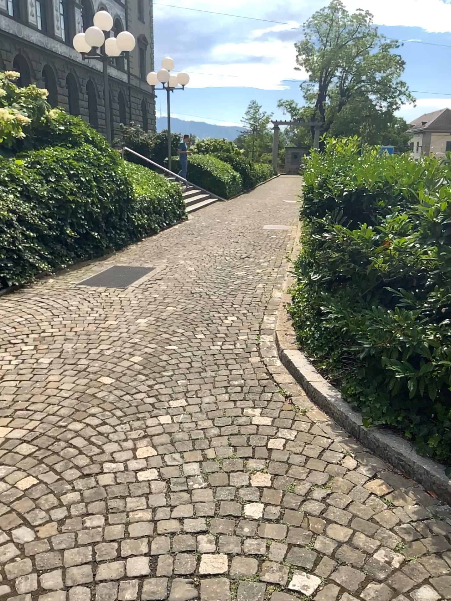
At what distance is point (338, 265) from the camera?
363 centimetres

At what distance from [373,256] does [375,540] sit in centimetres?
165

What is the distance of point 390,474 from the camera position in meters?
2.36

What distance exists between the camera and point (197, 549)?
190 centimetres

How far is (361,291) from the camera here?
3285mm

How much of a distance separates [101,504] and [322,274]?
7.67 ft

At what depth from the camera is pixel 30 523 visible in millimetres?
2033

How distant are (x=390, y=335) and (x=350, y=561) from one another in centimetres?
127

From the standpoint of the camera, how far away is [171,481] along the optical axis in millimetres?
2342

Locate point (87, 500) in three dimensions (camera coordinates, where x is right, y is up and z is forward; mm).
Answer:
(-603, -904, 2191)

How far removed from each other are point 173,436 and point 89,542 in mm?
871

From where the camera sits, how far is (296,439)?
2.70 m

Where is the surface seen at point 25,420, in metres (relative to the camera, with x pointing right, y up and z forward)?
(-1.15, -0.73, 2.89)

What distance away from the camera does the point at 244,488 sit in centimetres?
227

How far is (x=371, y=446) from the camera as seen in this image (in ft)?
8.49

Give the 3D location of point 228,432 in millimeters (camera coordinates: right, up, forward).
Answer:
(18, -773, 2797)

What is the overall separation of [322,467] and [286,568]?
0.68 m
